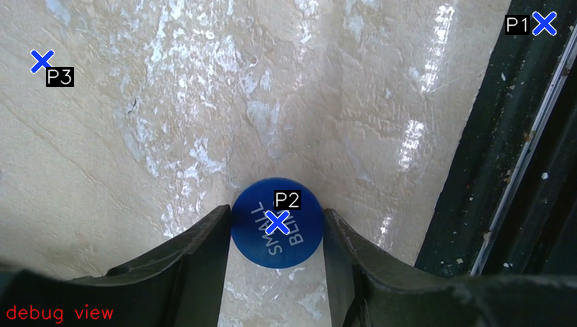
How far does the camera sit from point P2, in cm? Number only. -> 14
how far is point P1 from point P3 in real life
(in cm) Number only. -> 25
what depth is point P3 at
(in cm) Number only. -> 15
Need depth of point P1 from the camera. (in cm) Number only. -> 14
